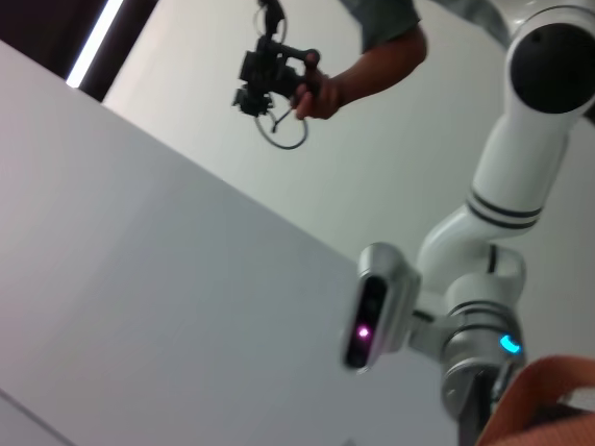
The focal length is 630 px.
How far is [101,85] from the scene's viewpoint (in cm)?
381.7

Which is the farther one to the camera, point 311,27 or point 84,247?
point 311,27

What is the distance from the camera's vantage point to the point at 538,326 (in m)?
2.65

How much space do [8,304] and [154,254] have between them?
216 millimetres

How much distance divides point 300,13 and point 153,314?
199.0 cm

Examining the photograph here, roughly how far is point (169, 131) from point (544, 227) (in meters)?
1.69

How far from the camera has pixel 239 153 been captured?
2850 mm

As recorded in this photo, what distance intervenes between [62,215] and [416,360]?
0.52 metres

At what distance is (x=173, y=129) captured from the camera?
2939 mm

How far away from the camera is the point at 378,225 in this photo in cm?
271.6

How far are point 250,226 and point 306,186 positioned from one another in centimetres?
192.5

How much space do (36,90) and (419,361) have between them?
0.66 m

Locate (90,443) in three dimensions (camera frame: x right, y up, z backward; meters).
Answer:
(-0.273, -0.291, -0.832)

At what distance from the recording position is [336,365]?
81.5 cm

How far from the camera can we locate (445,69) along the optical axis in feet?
8.77

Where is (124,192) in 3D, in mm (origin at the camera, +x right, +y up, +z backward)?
(-242, 43, -885)

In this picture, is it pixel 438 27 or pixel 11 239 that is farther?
pixel 438 27

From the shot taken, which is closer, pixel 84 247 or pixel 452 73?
pixel 84 247

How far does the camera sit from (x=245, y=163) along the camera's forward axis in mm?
2842

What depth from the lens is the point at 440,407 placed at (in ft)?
2.60

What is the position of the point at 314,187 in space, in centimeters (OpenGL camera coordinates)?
(7.3, 15.7, -276.7)
